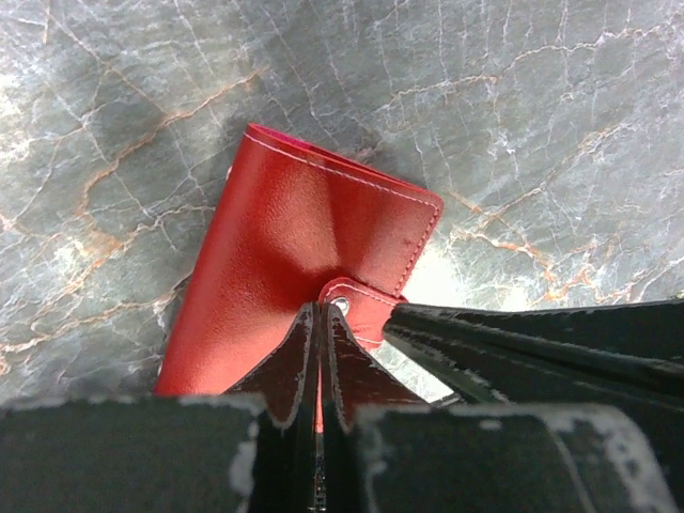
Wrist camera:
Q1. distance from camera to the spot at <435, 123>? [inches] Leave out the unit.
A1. 6.3

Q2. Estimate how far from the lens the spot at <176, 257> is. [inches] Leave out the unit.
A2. 5.7

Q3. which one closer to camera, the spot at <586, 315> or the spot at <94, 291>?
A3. spot at <586, 315>

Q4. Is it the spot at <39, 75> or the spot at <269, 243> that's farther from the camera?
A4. spot at <269, 243>

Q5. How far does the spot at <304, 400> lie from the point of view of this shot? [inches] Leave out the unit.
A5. 3.0

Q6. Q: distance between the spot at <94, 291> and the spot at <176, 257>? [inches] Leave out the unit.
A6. 1.0

